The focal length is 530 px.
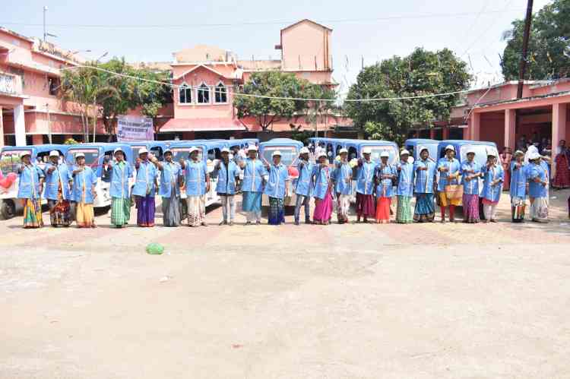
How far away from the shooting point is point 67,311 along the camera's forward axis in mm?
5930

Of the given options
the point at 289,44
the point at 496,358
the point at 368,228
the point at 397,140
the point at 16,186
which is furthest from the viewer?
the point at 289,44

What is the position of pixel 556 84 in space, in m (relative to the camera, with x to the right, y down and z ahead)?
(10.76, -4.15, 21.06)

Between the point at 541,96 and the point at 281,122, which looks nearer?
the point at 541,96

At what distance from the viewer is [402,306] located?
598 centimetres

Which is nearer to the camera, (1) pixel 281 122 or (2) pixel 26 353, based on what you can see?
(2) pixel 26 353

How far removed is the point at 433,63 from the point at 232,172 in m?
18.7

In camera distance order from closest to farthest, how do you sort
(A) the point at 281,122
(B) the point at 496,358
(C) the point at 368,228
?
(B) the point at 496,358
(C) the point at 368,228
(A) the point at 281,122

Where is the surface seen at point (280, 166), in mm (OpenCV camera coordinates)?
(-92, -499, 11648)

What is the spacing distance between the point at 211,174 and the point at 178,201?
131 centimetres

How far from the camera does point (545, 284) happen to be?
683 cm

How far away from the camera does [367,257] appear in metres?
8.55

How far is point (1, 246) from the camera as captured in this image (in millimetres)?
9773

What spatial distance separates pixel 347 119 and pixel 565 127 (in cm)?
1913

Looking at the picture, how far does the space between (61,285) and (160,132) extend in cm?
3059

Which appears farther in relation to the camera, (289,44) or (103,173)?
(289,44)

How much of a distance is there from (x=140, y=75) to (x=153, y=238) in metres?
26.8

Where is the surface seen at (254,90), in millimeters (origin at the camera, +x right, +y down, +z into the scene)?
(-2022, -6491, 34938)

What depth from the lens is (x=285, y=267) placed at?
7.87m

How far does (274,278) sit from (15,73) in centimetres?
2584

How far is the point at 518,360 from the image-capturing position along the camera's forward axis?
4.53 metres

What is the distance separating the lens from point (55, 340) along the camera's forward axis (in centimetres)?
505

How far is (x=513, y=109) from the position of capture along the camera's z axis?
848 inches
